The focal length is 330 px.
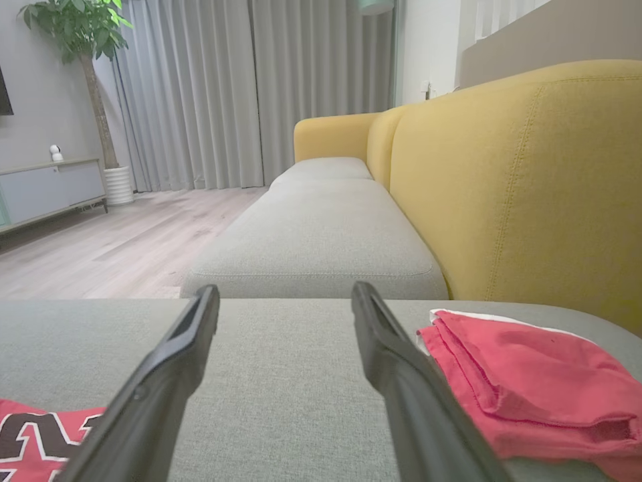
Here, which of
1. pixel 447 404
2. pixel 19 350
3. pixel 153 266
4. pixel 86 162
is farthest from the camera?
pixel 86 162

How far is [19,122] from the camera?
231.0 cm

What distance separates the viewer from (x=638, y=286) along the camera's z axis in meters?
0.546

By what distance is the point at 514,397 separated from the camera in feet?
0.758

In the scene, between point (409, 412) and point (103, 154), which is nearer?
point (409, 412)

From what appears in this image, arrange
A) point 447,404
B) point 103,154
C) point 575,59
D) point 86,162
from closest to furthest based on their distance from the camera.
point 447,404 → point 575,59 → point 86,162 → point 103,154

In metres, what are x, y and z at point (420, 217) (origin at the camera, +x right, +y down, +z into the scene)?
(0.273, -0.064, 0.965)

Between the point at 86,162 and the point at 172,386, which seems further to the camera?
the point at 86,162

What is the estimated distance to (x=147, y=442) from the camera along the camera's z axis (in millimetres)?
55

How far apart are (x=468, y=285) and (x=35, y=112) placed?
3370 millimetres

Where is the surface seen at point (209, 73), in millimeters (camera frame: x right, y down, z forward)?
(-1192, -1791, 3519)

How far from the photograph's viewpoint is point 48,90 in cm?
259.4

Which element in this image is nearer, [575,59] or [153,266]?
[575,59]

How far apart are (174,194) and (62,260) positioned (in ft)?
6.848

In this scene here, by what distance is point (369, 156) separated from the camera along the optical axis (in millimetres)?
2441

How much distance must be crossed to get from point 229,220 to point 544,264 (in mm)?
2139

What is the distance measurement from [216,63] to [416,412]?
4075mm

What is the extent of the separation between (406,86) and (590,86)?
2.640 m

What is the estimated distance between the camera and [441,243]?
75.8 cm

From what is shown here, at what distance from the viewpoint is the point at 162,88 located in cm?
356.9

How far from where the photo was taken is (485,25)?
5.165ft

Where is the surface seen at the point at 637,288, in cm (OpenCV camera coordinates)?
(49.1, 7.4, 54.7)

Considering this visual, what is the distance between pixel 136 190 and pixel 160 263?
285.4 centimetres
